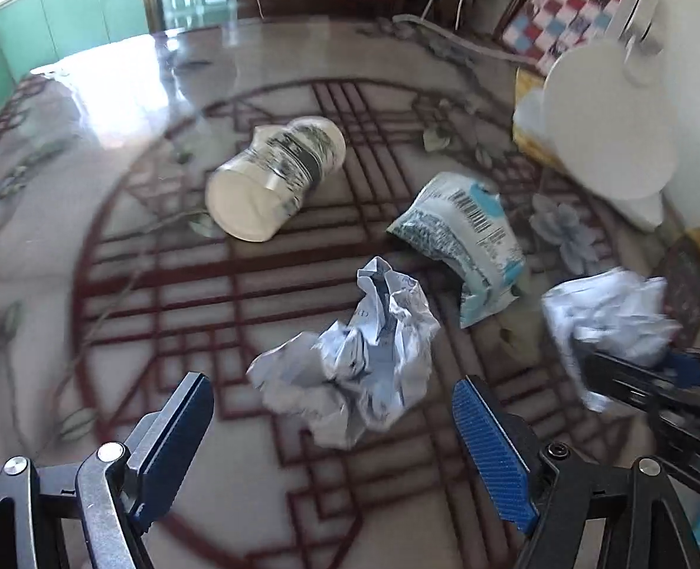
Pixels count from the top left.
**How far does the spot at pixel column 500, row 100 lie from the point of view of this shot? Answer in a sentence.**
From the lens, the spot at pixel column 500, row 100 is about 37.2cm away.

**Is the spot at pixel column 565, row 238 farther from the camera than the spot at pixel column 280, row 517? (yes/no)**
yes

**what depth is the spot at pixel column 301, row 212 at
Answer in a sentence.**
The distance from the camera to the spot at pixel column 301, row 212 comes out to 24.6cm.

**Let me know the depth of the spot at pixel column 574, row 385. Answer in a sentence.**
The spot at pixel column 574, row 385 is at a depth of 20.6cm.

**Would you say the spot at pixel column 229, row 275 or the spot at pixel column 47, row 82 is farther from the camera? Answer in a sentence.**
Of the pair the spot at pixel column 229, row 275 and the spot at pixel column 47, row 82, the one farther out is the spot at pixel column 47, row 82.

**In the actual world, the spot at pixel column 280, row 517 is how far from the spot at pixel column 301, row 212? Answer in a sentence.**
The real-world distance between the spot at pixel column 280, row 517 and the spot at pixel column 301, row 212 is approximately 19.2cm.

